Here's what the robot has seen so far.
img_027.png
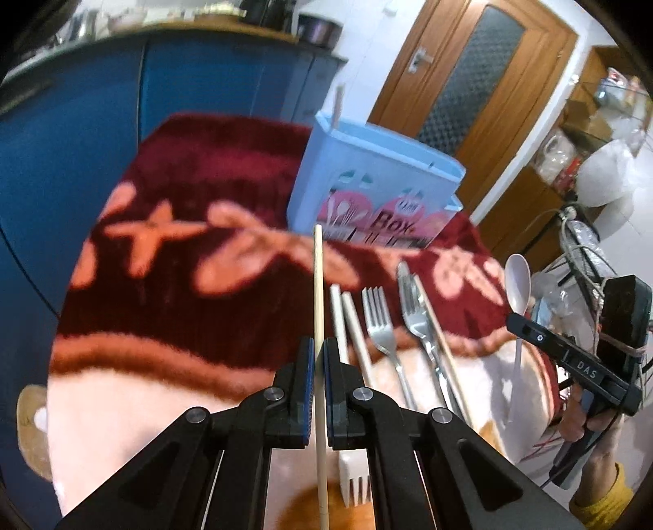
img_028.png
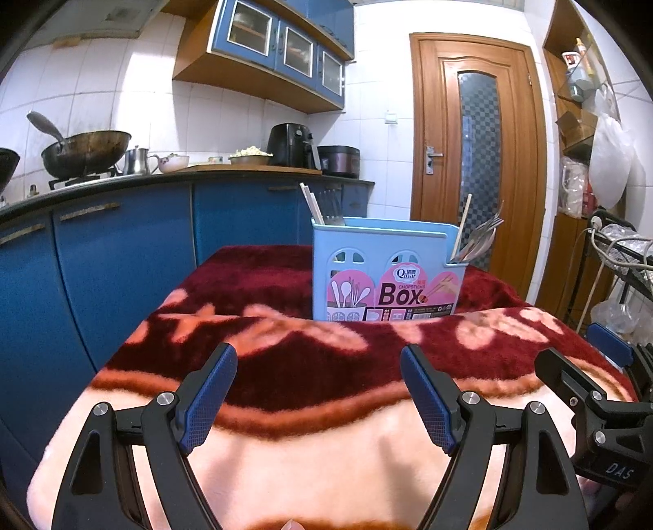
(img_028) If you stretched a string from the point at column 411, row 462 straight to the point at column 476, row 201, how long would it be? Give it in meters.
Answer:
Best guess: 1.543 m.
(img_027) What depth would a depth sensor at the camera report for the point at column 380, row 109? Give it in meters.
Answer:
About 1.206 m.
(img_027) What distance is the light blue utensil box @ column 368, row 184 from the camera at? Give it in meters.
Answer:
Roughly 0.204 m from the viewpoint.
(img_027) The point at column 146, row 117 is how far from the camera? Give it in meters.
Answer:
Looks like 0.376 m.
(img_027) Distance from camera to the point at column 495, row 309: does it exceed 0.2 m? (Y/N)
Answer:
Y
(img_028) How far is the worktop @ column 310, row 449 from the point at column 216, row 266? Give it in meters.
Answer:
0.381 m
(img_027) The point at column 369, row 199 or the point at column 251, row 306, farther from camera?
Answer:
The point at column 369, row 199 is the more distant one.
